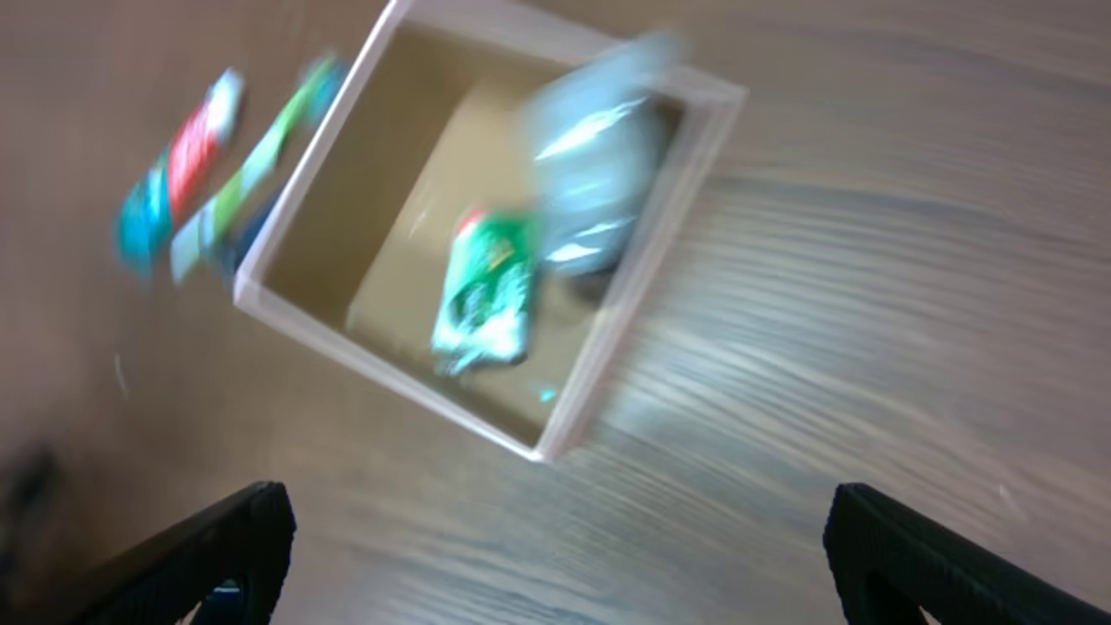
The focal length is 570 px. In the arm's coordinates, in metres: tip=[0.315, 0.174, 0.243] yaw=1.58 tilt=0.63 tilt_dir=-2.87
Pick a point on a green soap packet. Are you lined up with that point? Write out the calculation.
Green soap packet: at (479, 335)
Spot straight below the gripper: (632, 443)
Offset right in the image ≈ -0.085 m
Offset up in the image ≈ 0.063 m
Image right, in the arm's axes = (cos(yaw), sin(yaw)) = (cos(1.58), sin(1.58)) = (-0.009, 1.000)
Image up, in the arm's axes = (-sin(yaw), cos(yaw)) = (-1.000, -0.009)
Move = offset right · image right + offset up · image up = -0.085 · (-0.009, 1.000) + 0.063 · (-1.000, -0.009) = (-0.062, -0.086) m
Goal = tip + move = (0.315, 0.174) + (-0.062, -0.086) = (0.253, 0.088) m
Length of the move = √((-0.062)² + (-0.086)²) = 0.106 m
Lined up (within 0.02 m)? 0.106 ≥ 0.02, so no
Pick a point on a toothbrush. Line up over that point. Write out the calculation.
Toothbrush: at (198, 235)
Spot straight below the gripper: (632, 443)
Offset right in the image ≈ -0.326 m
Offset up in the image ≈ 0.150 m
Image right, in the arm's axes = (cos(yaw), sin(yaw)) = (cos(1.58), sin(1.58)) = (-0.009, 1.000)
Image up, in the arm's axes = (-sin(yaw), cos(yaw)) = (-1.000, -0.009)
Move = offset right · image right + offset up · image up = -0.326 · (-0.009, 1.000) + 0.150 · (-1.000, -0.009) = (-0.147, -0.327) m
Goal = tip + move = (0.315, 0.174) + (-0.147, -0.327) = (0.168, -0.153) m
Length of the move = √((-0.147)² + (-0.327)²) = 0.359 m
Lined up to begin with (within 0.02 m)? 0.359 ≥ 0.02, so no
